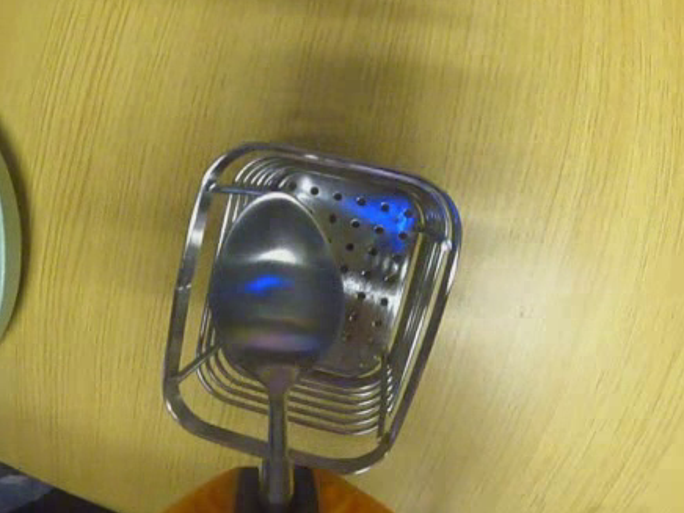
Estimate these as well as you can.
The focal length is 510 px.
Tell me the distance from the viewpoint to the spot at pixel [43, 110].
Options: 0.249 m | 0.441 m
0.249 m
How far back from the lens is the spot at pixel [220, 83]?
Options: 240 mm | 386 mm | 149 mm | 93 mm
240 mm
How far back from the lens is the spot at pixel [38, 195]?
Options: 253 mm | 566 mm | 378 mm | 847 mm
253 mm
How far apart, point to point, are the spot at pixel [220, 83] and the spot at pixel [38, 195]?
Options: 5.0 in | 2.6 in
5.0 in
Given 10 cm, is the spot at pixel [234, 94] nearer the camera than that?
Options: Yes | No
No
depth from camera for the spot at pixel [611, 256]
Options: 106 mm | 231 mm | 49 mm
231 mm
